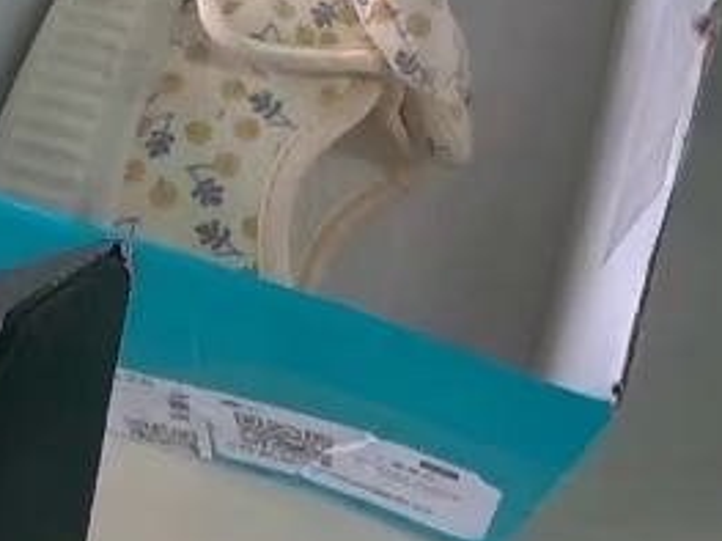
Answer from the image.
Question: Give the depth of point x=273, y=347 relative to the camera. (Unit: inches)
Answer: 6.7 inches

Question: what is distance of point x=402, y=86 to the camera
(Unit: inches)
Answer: 8.4 inches

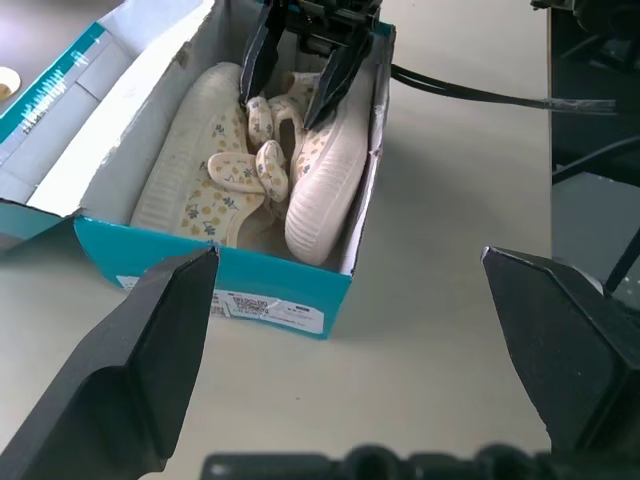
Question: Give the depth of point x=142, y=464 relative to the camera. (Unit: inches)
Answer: 2.6 inches

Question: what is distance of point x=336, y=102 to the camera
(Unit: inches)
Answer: 9.3 inches

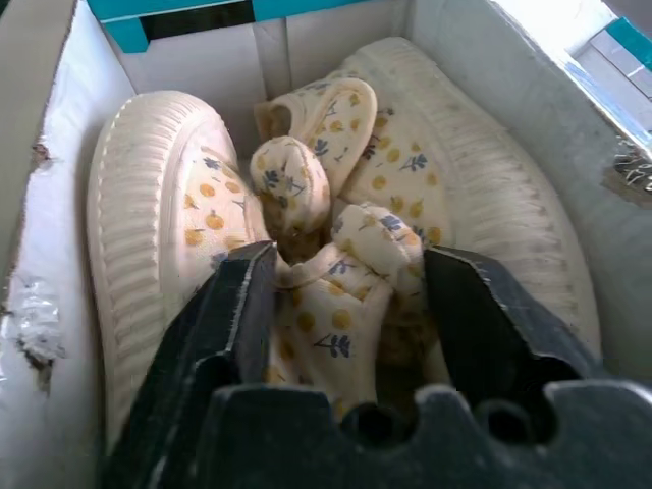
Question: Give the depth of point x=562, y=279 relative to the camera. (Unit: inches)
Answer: 3.6 inches

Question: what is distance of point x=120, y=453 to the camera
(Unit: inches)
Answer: 2.2 inches

